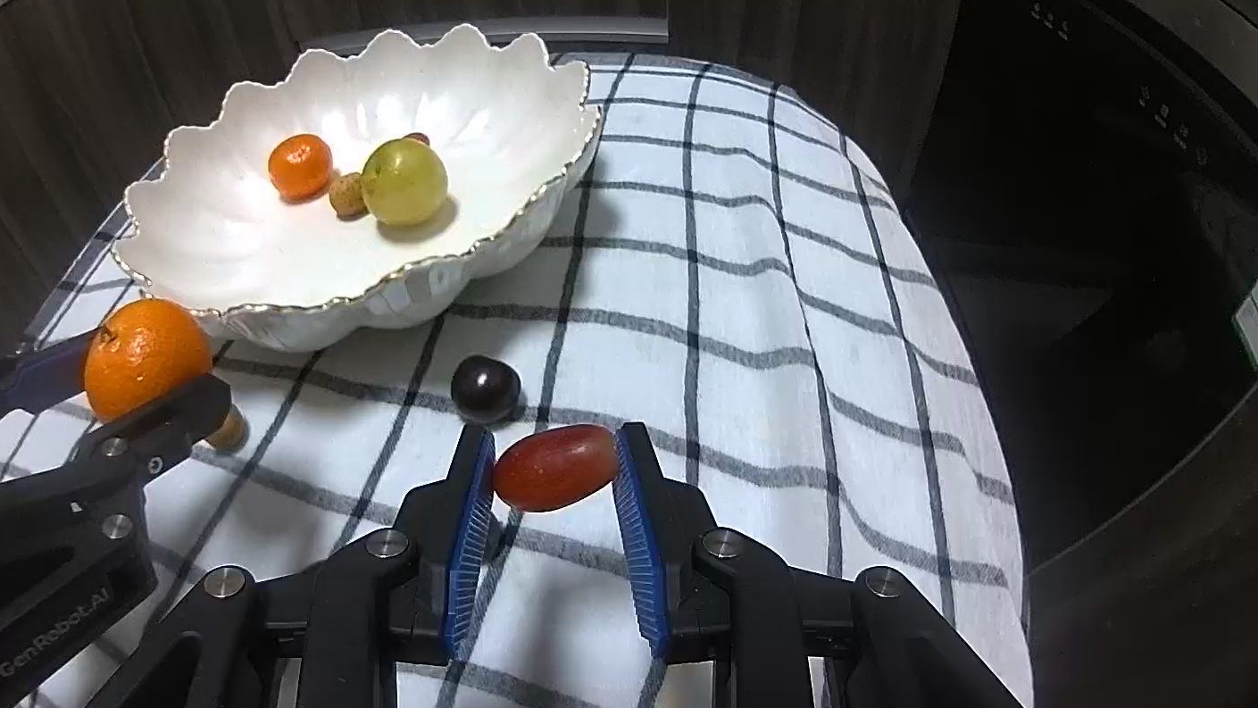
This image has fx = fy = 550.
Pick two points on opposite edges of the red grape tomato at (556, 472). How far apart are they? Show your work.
True size ≈ 1.7 cm
Endpoints: (543, 431), (567, 505)
Size in pixels = sqrt((567 - 543)^2 + (505 - 431)^2) = 78 px
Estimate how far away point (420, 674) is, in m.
0.147
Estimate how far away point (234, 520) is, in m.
0.188
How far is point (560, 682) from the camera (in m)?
0.143
